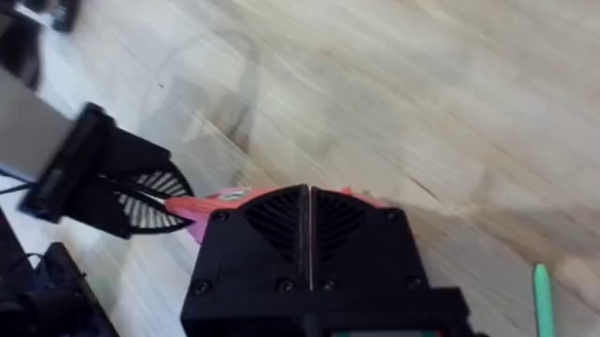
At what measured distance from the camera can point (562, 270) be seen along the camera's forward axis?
0.266 metres

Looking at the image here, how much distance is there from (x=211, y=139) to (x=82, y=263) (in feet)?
0.890

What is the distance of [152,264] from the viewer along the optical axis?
433 millimetres

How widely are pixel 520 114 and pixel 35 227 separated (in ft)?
2.217

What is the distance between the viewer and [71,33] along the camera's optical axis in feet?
1.889

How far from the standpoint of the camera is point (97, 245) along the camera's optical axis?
478 mm

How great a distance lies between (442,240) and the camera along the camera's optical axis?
0.303 m

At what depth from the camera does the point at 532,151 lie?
0.934 ft

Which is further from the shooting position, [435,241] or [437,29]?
[437,29]

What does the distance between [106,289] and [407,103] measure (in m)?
0.449

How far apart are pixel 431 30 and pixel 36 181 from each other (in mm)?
366

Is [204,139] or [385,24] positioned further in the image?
[204,139]

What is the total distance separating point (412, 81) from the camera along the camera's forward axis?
1.090 feet

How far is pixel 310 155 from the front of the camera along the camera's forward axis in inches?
14.39

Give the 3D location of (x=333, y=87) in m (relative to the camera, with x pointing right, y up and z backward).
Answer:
(0.031, 0.081, -0.366)

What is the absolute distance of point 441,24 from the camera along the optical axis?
328mm

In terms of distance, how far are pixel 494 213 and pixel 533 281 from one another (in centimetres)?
5.8

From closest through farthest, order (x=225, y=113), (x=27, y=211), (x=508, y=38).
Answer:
(x=27, y=211)
(x=508, y=38)
(x=225, y=113)

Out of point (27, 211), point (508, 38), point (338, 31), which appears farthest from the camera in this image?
point (338, 31)

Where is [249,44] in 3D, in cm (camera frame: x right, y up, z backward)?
(-6.6, 14.6, -41.9)

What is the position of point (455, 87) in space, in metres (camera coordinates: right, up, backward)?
(0.139, 0.070, -0.316)

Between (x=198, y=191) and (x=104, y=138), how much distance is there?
0.139 metres

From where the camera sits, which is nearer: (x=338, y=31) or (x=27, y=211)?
(x=27, y=211)
